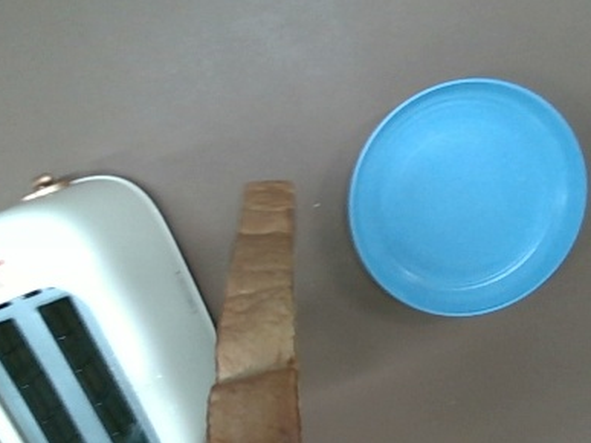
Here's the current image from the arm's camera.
- Does the blue plate seen at x=469, y=190 appear somewhere other than right of the photo's centre?
Options: yes | no
- no
- If someone accidentally deleted half the image and the blue plate seen at x=469, y=190 vanished, which half went, left or right?
Options: right | left
- right
